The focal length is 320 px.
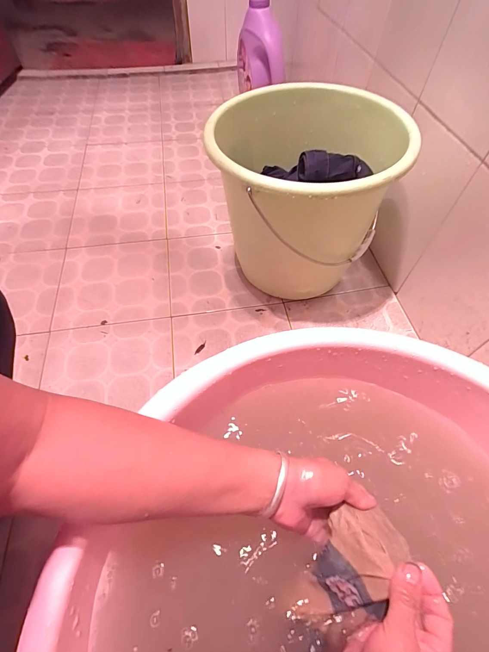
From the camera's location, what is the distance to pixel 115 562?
1.045 feet

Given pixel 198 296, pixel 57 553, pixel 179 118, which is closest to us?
pixel 57 553

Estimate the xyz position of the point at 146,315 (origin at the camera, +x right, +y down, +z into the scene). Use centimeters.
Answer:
(-20.8, -2.1, 67.5)

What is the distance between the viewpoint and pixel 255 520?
345mm

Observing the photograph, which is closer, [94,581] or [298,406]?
[94,581]

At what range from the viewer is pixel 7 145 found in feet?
3.214

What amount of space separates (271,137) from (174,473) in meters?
0.621

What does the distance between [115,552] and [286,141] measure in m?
0.708

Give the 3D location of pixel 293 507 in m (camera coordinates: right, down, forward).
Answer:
(0.047, 0.175, 0.308)

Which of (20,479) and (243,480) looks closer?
(20,479)

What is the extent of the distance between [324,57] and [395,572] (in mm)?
1574

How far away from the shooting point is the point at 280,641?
29.9 centimetres

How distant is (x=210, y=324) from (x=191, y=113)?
92.8 centimetres

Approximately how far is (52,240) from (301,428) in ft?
2.484

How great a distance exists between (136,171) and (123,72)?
0.702m

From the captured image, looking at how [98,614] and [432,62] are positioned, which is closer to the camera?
[98,614]

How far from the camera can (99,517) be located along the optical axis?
0.813 feet

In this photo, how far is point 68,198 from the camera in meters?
0.886

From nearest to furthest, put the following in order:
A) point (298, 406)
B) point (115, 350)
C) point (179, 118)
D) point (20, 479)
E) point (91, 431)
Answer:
1. point (20, 479)
2. point (91, 431)
3. point (298, 406)
4. point (115, 350)
5. point (179, 118)

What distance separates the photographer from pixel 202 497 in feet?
0.922

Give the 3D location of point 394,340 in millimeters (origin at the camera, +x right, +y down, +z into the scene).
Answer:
(183, 18, 387)

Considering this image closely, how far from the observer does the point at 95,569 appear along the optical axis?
301mm

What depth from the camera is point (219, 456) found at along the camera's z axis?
0.292m
